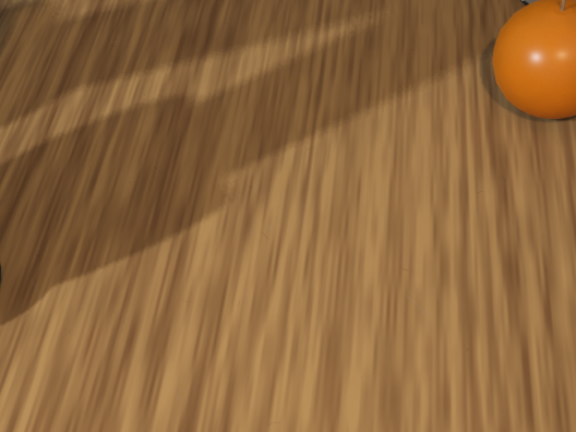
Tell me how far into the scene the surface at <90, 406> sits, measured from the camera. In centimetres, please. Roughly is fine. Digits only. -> 53
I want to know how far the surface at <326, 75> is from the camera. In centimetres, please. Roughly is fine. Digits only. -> 72
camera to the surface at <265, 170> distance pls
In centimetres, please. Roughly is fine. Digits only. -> 65
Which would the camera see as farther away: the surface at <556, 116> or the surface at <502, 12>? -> surface at <502, 12>
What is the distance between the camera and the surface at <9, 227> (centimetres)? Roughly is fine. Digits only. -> 63
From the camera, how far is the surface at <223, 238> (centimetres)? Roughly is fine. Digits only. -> 61
